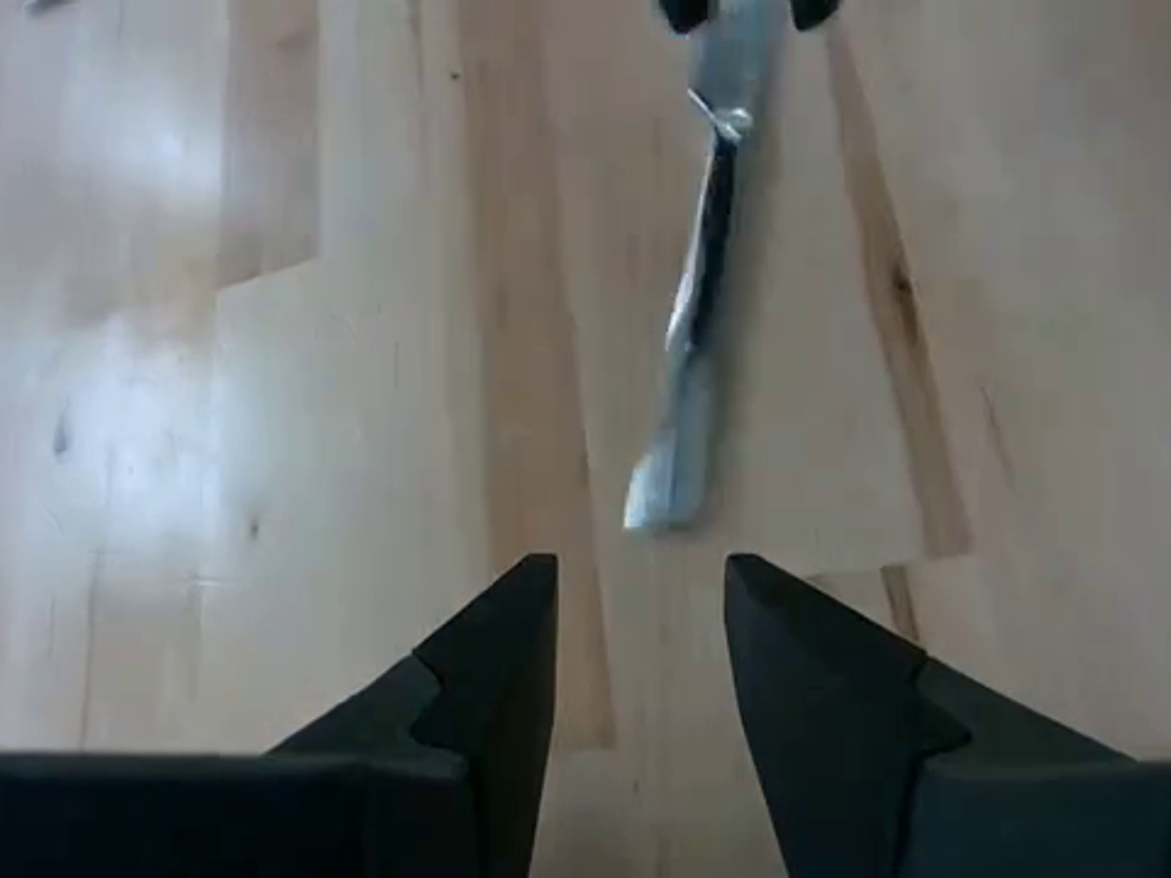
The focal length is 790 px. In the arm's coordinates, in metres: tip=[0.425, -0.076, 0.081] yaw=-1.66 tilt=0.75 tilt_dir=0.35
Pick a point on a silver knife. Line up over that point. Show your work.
Silver knife: at (664, 513)
Spot straight below the gripper: (755, 632)
Error right in the picture ≈ -0.021 m
Error up in the picture ≈ 0.030 m
Picture right, in the arm's axes = (cos(yaw), sin(yaw)) = (cos(-1.66), sin(-1.66)) = (-0.089, -0.996)
Picture up, in the arm's axes = (-sin(yaw), cos(yaw)) = (0.996, -0.089)
Move = error right · picture right + error up · picture up = -0.021 · (-0.089, -0.996) + 0.030 · (0.996, -0.089) = (0.032, 0.018) m
Goal = tip + move = (0.425, -0.076) + (0.032, 0.018) = (0.457, -0.058) m
Length of the move = √(0.032² + 0.018²) = 0.037 m
Lined up before the move (within 0.02 m)? 0.037 ≥ 0.02, so no
